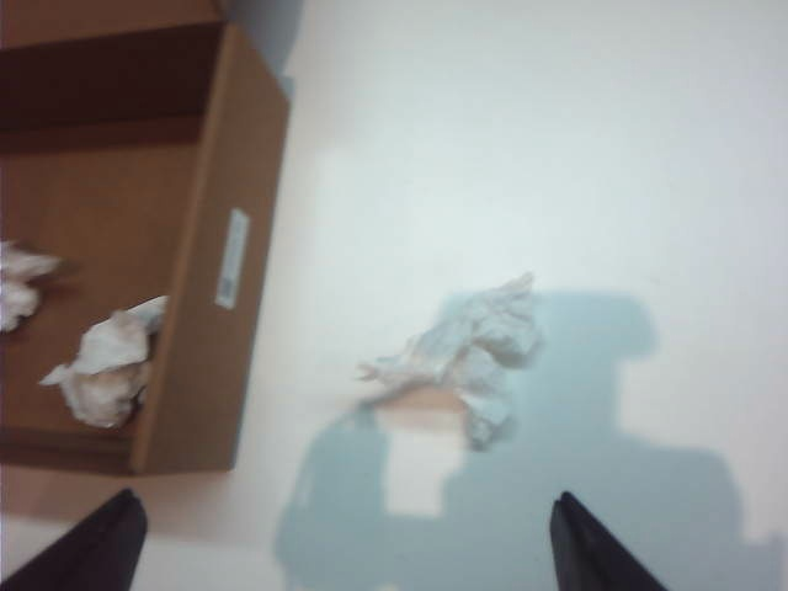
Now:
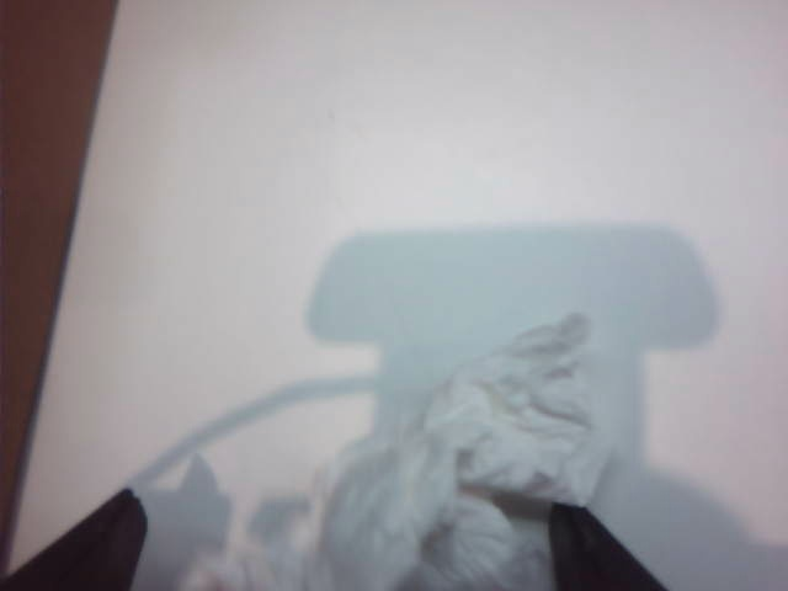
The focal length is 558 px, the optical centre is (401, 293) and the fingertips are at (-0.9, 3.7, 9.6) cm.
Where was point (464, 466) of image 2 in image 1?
[476, 329]
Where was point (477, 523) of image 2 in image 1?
[478, 356]
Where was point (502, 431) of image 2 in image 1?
[492, 320]
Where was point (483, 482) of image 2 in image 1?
[482, 337]
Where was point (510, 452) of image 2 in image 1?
[494, 325]
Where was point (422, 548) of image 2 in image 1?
[456, 357]
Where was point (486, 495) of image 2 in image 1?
[483, 346]
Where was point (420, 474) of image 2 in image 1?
[457, 326]
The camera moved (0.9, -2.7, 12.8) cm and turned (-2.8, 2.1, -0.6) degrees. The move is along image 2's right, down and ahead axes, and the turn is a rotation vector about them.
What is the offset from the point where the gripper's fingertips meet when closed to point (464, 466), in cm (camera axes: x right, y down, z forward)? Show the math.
Match in image 1: (476, 329)
Lens distortion: small
Corrected for the turn = (476, 329) rotated by (2.8, -2.1, 0.6) degrees = (455, 302)
Disparity in y = 302 - 466 = -164 px
Pixels from centre = 302 - 293 = 9 px
Depth = (focal length · move down - pixels from centre · move ahead) / disparity = (558 · (-2.7) - 9 · 12.8) / (-164) = (-1506.6 - 115.2) / (-164) = -1621.8 / (-164) = 9.9 cm
Right of the camera = (x - centre x) · depth / focal length = (464 - 401) · 9.9 / 558 = 1.1 cm
Down from the camera = (y - centre y) · depth / focal length = (466 - 293) · 9.9 / 558 = 3.1 cm
From the fingertips = (right, down, depth) - fingertips = (1.1, 3.1, 9.9) - (-0.9, 3.7, 9.6) = (2.0, -0.6, 0.3) cm
Between the fingers? maybe
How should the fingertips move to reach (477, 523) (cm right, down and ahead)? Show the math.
Match in image 1: (478, 356)
Lens distortion: small
Corrected for the turn = (478, 356) rotated by (2.8, -2.1, 0.6) degrees = (456, 329)
Disparity in y = 329 - 523 = -194 px
Pixels from centre = 329 - 293 = 36 px
Depth = (focal length · move down - pixels from centre · move ahead) / disparity = (558 · (-2.7) - 36 · 12.8) / (-194) = (-1506.6 - 460.8) / (-194) = -1967.4 / (-194) = 10.1 cm
Right of the camera = (x - centre x) · depth / focal length = (477 - 401) · 10.1 / 558 = 1.4 cm
Down from the camera = (y - centre y) · depth / focal length = (523 - 293) · 10.1 / 558 = 4.2 cm
From the fingertips = (right, down, depth) - fingertips = (1.4, 4.2, 10.1) - (-0.9, 3.7, 9.6) = (2.3, 0.5, 0.5) cm
Between the fingers? maybe
